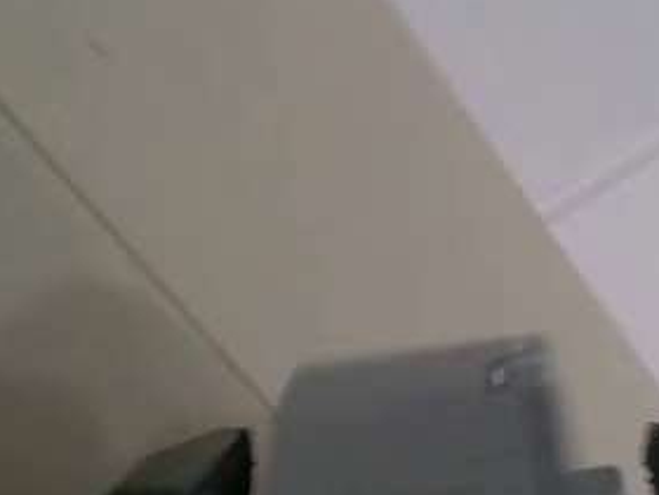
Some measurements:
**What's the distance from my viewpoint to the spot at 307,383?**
3.9 inches

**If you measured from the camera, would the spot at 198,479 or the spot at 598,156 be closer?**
the spot at 198,479

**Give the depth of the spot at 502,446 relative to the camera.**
3.3 inches

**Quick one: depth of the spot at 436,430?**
3.5 inches

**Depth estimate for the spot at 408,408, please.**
3.6 inches

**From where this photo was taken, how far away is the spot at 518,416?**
3.5 inches

